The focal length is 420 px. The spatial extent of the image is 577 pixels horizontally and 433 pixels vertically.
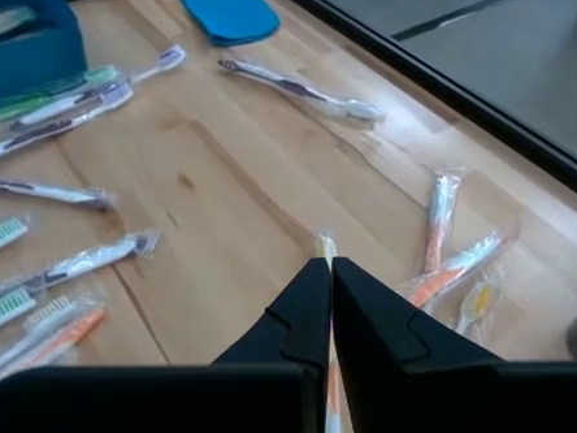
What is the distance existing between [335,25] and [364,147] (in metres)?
0.217

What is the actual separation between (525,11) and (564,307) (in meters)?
2.738

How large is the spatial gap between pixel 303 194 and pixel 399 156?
103 millimetres

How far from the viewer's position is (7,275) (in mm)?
303

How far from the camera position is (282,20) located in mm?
540

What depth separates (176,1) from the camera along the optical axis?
0.557 metres

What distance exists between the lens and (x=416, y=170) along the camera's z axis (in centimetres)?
38.2

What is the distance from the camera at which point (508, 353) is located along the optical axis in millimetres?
280

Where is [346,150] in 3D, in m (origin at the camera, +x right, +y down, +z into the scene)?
(0.054, -0.062, 0.395)

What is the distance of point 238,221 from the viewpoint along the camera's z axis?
340mm

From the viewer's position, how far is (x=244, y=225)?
1.111ft

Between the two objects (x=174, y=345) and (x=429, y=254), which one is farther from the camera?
(x=429, y=254)

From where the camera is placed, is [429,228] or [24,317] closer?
[24,317]

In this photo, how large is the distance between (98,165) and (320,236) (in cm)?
20.4

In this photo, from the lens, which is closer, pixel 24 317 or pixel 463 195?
pixel 24 317

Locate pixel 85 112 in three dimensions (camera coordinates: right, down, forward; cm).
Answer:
(-19.5, -10.0, 40.7)

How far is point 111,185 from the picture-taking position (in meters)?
0.359

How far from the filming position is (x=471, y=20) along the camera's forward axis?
7.590 feet

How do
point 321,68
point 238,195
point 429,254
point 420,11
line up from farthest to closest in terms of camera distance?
1. point 420,11
2. point 321,68
3. point 238,195
4. point 429,254

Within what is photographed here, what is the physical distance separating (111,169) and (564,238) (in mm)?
386

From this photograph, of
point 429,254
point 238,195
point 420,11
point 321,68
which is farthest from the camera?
point 420,11

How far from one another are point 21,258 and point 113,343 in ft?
0.340

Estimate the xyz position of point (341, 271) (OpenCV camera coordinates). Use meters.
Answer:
(0.012, 0.012, 0.095)
